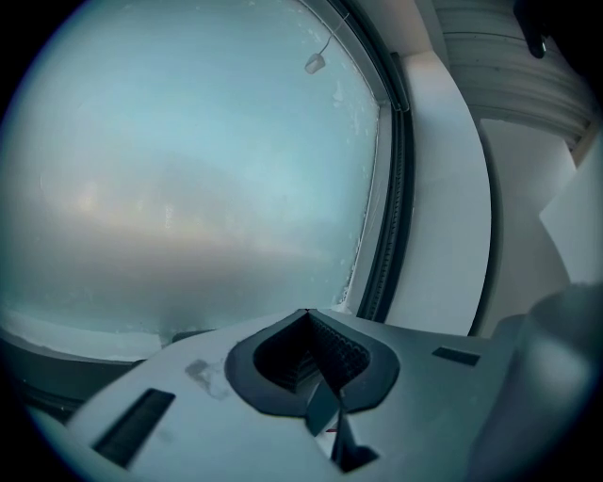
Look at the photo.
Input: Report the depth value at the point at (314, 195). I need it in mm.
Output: About 225 millimeters
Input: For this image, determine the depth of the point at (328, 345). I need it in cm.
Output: About 7.9 centimeters
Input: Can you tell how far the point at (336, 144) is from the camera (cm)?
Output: About 24.5 centimeters
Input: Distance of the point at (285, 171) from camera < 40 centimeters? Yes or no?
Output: Yes
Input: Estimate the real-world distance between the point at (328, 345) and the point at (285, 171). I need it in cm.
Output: About 19.3 centimeters
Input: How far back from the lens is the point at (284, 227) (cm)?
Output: About 19.3 centimeters
